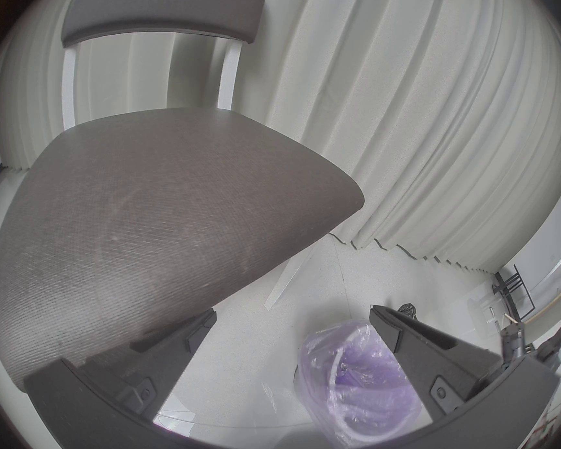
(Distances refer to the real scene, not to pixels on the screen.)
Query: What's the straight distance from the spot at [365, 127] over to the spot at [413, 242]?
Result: I'd say 746 mm.
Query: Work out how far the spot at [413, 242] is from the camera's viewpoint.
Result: Estimated at 796 mm.
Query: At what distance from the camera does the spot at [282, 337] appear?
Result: The camera is 420 mm from the spot at [282, 337].
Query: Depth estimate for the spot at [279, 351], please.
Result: Roughly 389 mm from the viewpoint.
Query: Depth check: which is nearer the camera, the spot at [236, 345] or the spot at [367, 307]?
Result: Going with the spot at [236, 345].
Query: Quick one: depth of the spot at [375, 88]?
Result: The camera is 356 mm from the spot at [375, 88].
